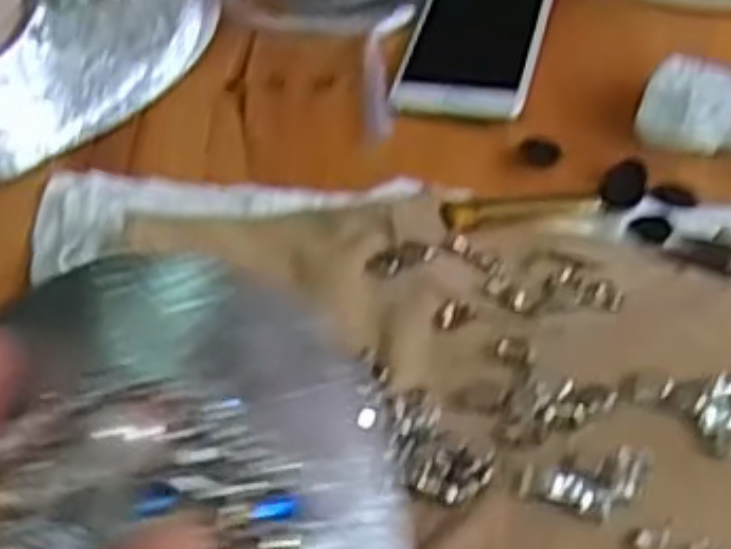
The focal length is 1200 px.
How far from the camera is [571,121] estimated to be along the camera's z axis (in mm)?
669

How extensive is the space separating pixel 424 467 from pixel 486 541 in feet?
0.136

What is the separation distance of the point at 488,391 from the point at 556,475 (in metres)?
0.051

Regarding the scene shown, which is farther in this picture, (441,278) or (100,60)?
(100,60)

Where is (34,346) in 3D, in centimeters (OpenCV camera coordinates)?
(-7.8, 1.7, 28.7)

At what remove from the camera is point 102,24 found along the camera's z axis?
2.183ft

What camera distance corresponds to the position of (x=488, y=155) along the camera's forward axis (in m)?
0.656

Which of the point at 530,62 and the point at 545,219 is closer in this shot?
the point at 545,219

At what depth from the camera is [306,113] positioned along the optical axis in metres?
0.684

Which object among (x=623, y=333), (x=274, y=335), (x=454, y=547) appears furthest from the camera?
(x=623, y=333)

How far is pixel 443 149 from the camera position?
0.660 meters

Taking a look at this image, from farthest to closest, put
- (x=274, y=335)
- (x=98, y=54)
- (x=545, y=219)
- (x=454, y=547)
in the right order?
1. (x=98, y=54)
2. (x=545, y=219)
3. (x=454, y=547)
4. (x=274, y=335)

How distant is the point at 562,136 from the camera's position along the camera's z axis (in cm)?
66.1

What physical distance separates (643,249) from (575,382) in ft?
0.334

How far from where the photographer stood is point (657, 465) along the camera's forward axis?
19.53 inches

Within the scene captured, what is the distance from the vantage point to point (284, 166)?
65.2 cm

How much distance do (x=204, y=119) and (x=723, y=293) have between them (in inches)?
11.79

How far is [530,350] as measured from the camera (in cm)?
53.3

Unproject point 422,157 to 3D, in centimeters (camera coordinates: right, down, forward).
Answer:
(3.1, -6.3, 65.6)

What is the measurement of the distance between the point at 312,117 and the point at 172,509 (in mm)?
437

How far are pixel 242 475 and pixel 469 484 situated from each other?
229 millimetres

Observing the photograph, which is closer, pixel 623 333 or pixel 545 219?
pixel 623 333

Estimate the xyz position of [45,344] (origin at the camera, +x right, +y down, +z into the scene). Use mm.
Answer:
(-76, 17, 288)
